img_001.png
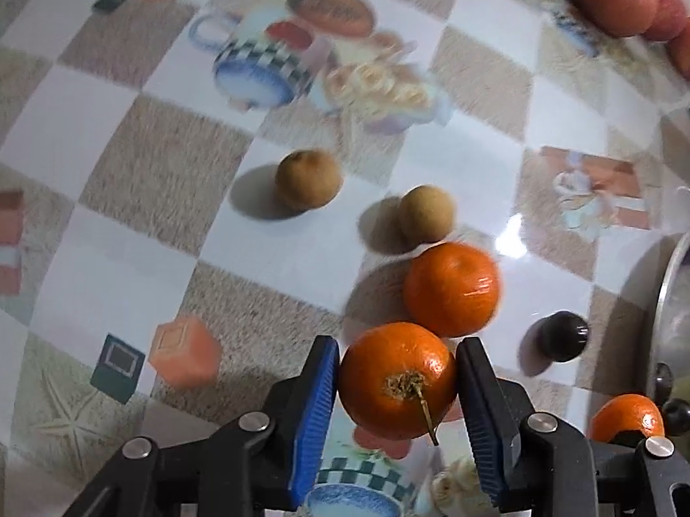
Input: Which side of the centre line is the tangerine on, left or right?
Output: right
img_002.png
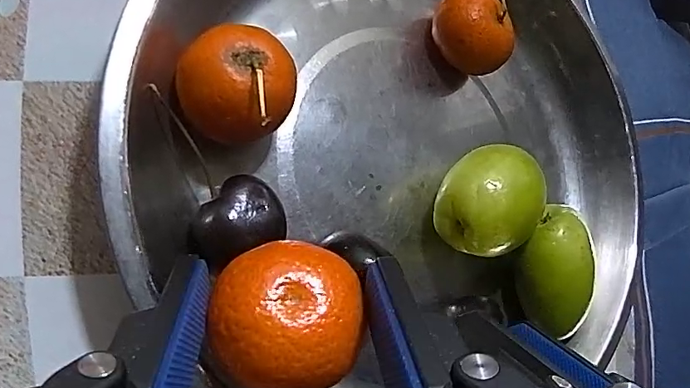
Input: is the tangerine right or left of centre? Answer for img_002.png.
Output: left
